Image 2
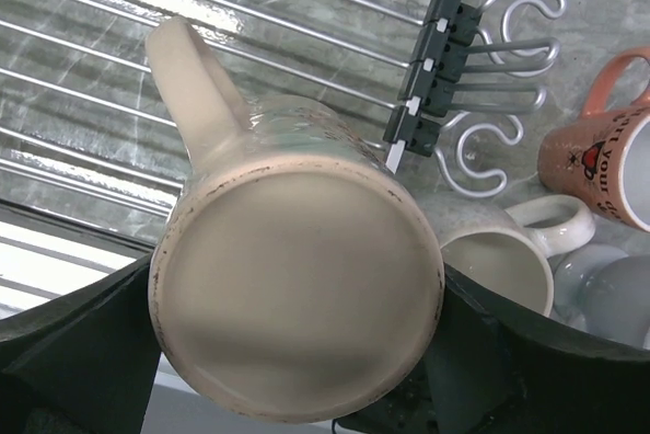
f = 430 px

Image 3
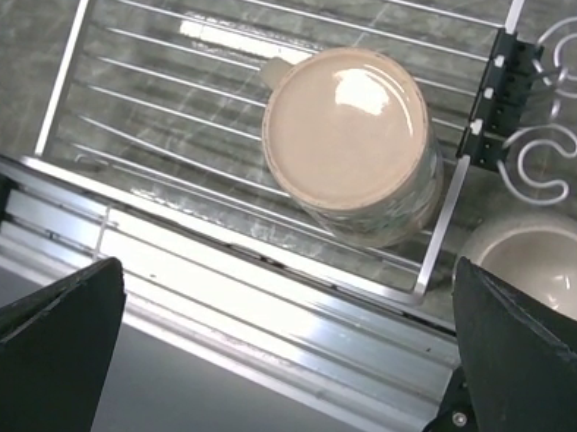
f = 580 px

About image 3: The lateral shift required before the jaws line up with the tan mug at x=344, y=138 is 2.1 centimeters to the right.
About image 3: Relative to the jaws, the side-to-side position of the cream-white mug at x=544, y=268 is 14.8 centimeters to the right.
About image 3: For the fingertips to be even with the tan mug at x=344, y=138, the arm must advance 10.3 centimeters.
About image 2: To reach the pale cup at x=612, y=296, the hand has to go right.
